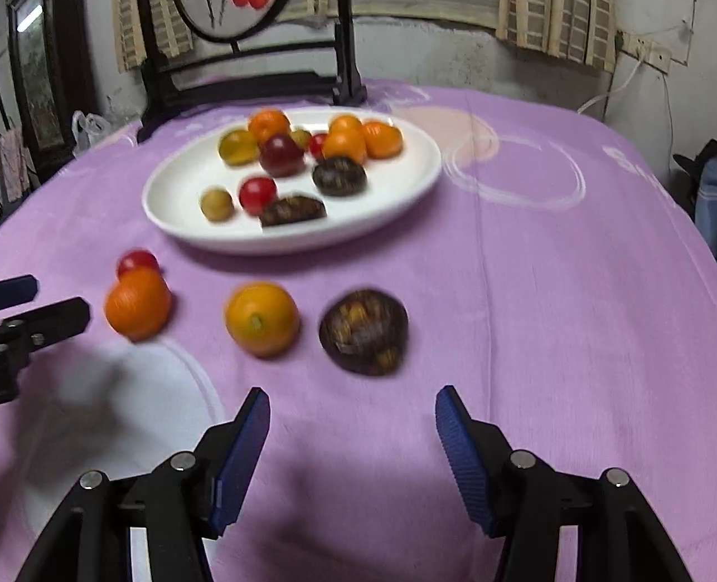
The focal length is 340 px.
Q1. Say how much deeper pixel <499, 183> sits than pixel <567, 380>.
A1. Seen from the camera, pixel <499, 183> lies further off than pixel <567, 380> by about 12.9 cm.

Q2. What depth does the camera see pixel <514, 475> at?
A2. From the viewpoint of this photo, pixel <514, 475> is 6.7 cm away.

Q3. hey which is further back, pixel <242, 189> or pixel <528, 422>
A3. When pixel <242, 189> and pixel <528, 422> are compared by camera distance, the farther is pixel <242, 189>.

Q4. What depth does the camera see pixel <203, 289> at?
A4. Along the camera's viewing axis, pixel <203, 289> is 20.8 cm out.

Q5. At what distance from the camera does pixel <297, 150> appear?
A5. The range from the camera to pixel <297, 150> is 26.6 cm.

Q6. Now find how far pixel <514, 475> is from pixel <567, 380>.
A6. The 3D distance between pixel <567, 380> and pixel <514, 475> comes to 11.0 cm.

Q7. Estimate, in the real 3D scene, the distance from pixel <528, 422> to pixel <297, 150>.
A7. As the crow flies, pixel <528, 422> to pixel <297, 150> is 25.5 cm.

